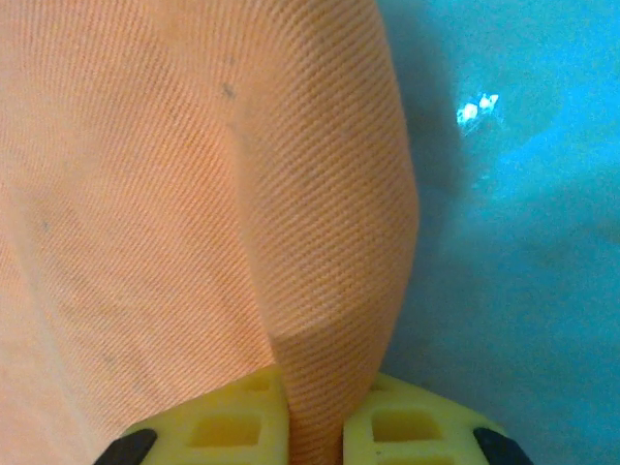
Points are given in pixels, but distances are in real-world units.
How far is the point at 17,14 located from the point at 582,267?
150 millimetres

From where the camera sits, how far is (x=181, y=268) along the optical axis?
11.1cm

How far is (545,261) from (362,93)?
50 millimetres

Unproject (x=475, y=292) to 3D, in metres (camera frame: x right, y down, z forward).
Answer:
(0.036, 0.013, 0.089)

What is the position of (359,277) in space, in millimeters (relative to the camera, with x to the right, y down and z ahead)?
(8, 8, 71)

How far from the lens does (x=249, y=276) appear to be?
10.4cm

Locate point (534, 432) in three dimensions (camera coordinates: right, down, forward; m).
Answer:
(0.052, 0.046, 0.092)

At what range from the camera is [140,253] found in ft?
0.379

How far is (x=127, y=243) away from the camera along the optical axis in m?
0.116

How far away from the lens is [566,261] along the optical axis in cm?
7.9

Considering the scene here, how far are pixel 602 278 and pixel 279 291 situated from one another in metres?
0.062

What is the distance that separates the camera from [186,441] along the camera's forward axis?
0.207 ft

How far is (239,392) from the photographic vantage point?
0.252ft

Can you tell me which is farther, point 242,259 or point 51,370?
point 51,370

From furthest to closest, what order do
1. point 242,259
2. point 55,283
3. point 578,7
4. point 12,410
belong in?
point 12,410
point 55,283
point 242,259
point 578,7

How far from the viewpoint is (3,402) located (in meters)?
0.191

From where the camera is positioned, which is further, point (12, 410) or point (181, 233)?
point (12, 410)

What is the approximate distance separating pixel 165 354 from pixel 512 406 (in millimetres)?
95

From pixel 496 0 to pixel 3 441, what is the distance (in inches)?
10.64

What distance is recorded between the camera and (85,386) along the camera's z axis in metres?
0.147

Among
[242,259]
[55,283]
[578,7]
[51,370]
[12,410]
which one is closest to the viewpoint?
[578,7]

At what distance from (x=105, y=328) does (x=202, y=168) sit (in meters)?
0.068
